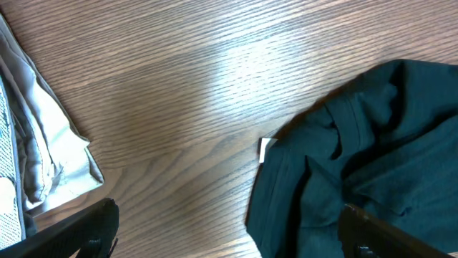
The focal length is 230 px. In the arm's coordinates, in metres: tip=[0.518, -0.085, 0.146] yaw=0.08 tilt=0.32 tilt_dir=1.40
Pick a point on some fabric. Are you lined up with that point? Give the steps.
Fabric: pixel (366, 155)
Spot straight below the gripper: (217, 140)
Error right in the image ≈ 0.152 m
Error up in the image ≈ -0.012 m
Image right, in the arm's axes = (cos(yaw), sin(yaw)) = (cos(0.08), sin(0.08)) = (0.997, 0.080)
Image up, in the arm's axes = (-sin(yaw), cos(yaw)) = (-0.080, 0.997)
Move = error right × image right + error up × image up = 0.152 × (0.997, 0.080) + (-0.012) × (-0.080, 0.997) = (0.153, 0.000) m
Goal = tip + move = (0.518, -0.085) + (0.153, 0.000) = (0.671, -0.085) m
Distance to move = √(0.153² + 0.000²) = 0.153 m
Lined up (within 0.02 m)? 0.153 ≥ 0.02, so no
